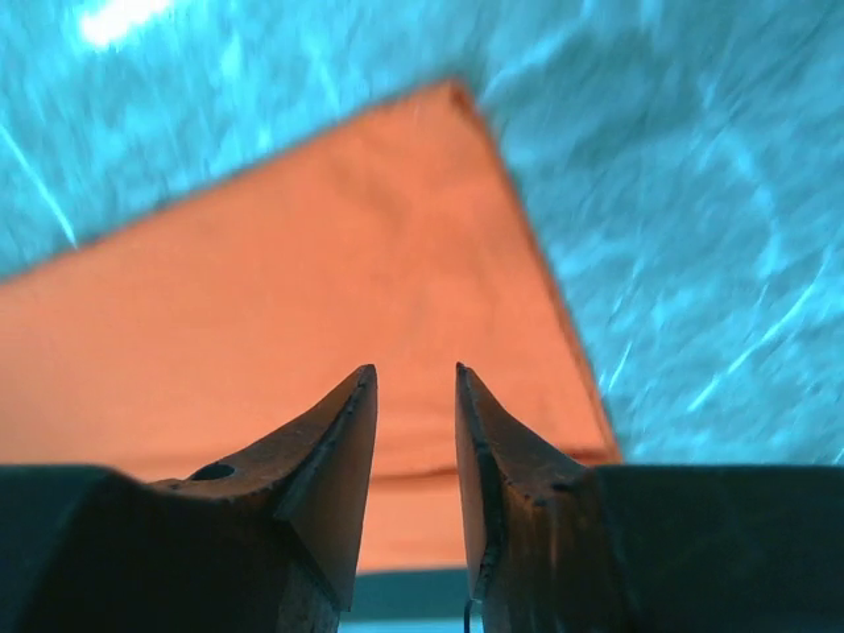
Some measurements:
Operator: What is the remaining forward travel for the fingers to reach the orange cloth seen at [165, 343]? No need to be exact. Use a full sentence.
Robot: The axial distance from the jaws to the orange cloth seen at [165, 343] is 7 centimetres.
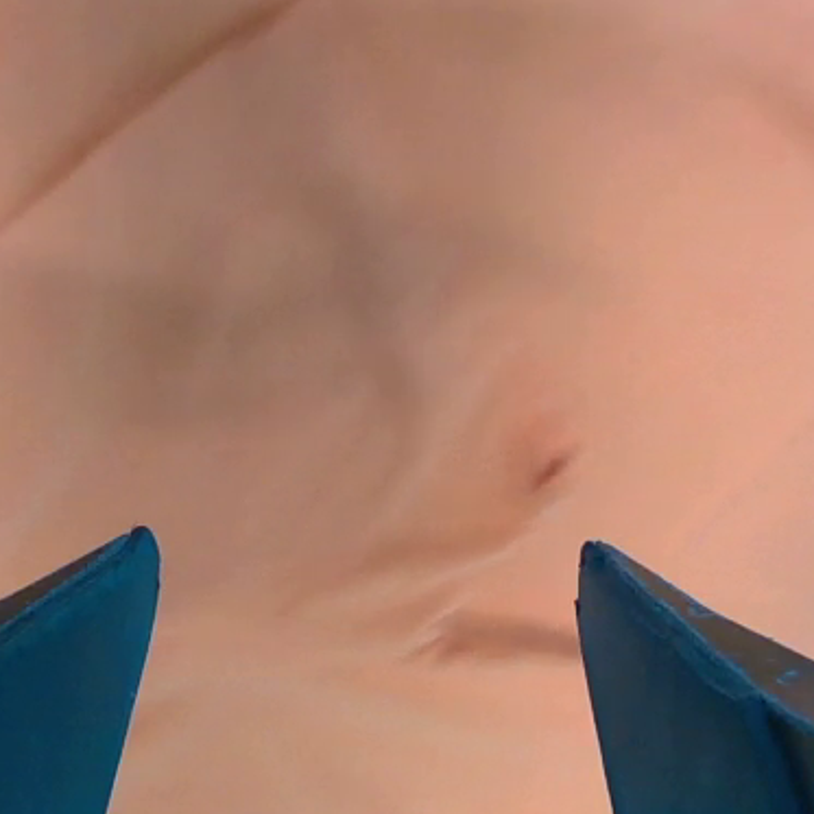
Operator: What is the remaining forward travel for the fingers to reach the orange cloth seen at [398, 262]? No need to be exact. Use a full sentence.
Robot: The axial distance from the jaws to the orange cloth seen at [398, 262] is 9 centimetres.
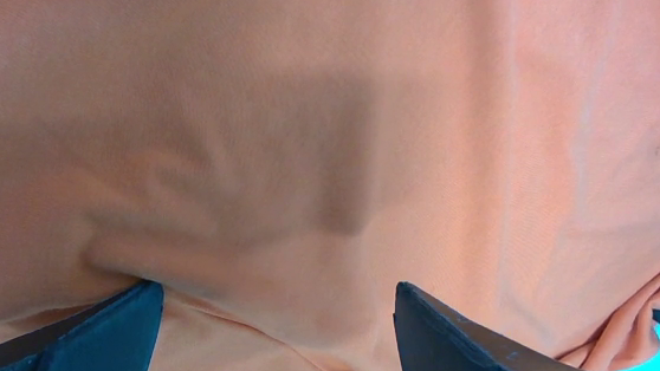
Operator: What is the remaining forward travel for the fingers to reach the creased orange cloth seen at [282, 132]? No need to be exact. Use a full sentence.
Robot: The axial distance from the jaws to the creased orange cloth seen at [282, 132] is 4 centimetres.
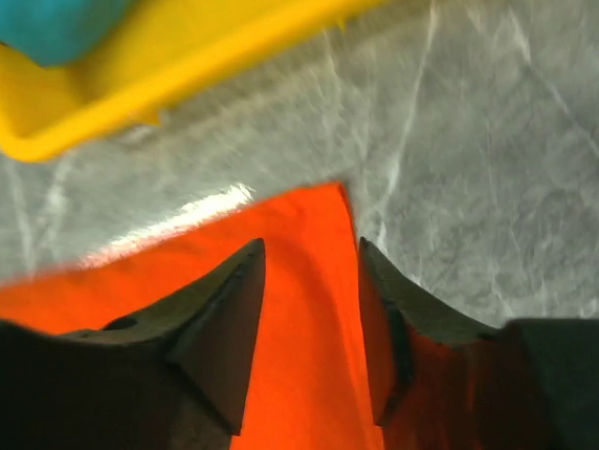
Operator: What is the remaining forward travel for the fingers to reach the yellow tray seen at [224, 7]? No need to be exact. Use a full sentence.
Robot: The axial distance from the jaws to the yellow tray seen at [224, 7] is 17 centimetres.
